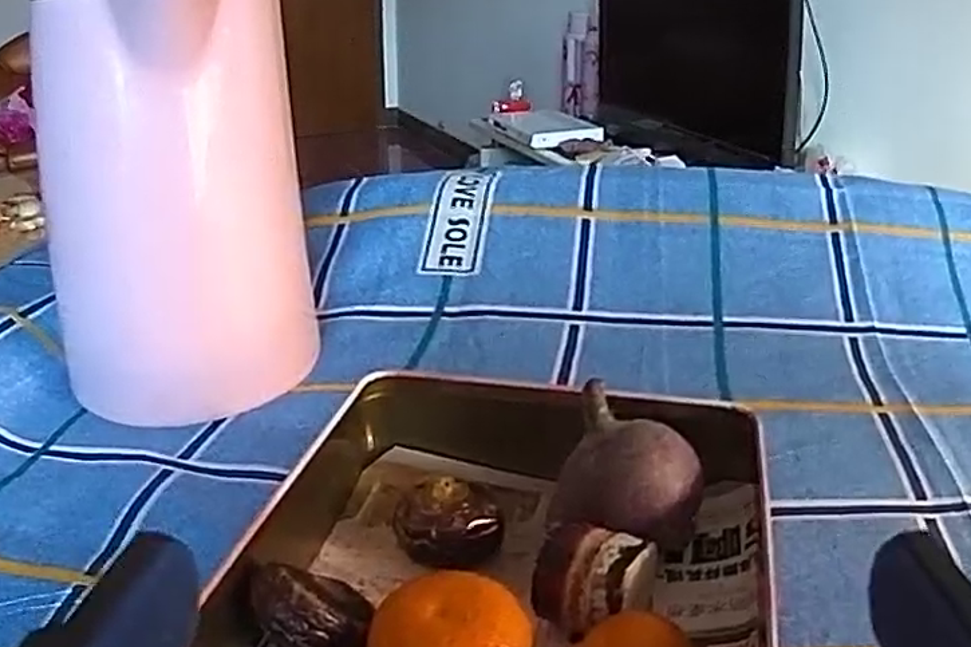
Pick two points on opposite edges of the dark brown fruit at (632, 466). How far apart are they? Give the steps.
True span ≈ 4.5 cm
Endpoints: (574, 449), (703, 488)
Span in pixels = sqrt((703 - 574)^2 + (488 - 449)^2) = 135 px
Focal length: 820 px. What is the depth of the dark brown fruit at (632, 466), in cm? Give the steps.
Depth = focal length * true span / span in pixels = 820 * 4.5 / 135 = 27.3 cm
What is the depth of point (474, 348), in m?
0.431
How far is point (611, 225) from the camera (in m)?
0.496
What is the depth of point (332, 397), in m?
0.390
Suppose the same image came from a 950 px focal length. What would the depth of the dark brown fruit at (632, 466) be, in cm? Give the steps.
Depth = focal length * true span / span in pixels = 950 * 4.5 / 135 = 31.7 cm
